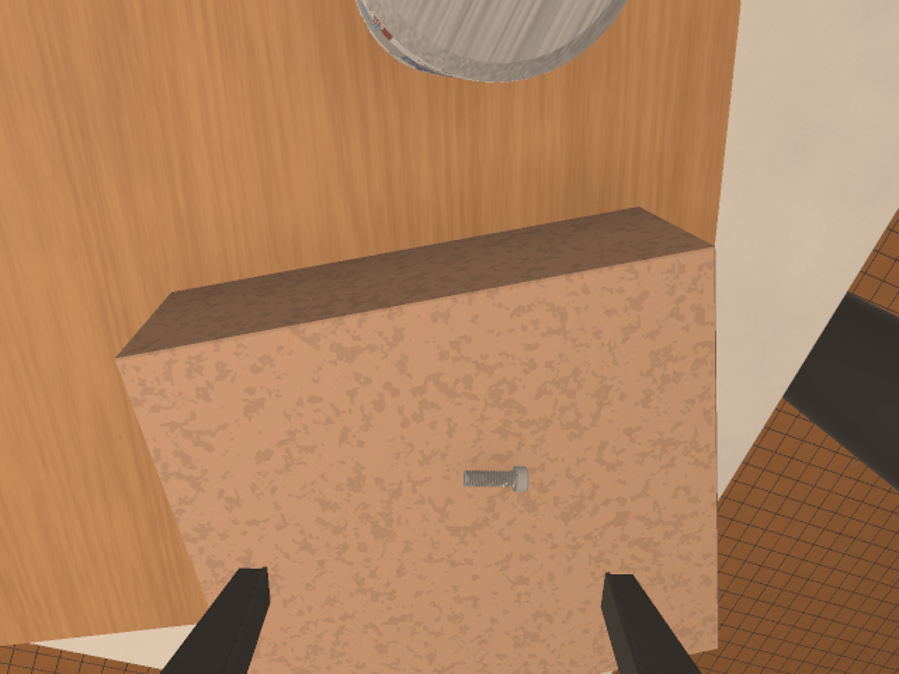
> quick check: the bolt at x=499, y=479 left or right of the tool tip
Right.
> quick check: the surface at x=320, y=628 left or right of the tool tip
Left.
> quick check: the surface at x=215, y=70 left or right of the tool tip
Left.
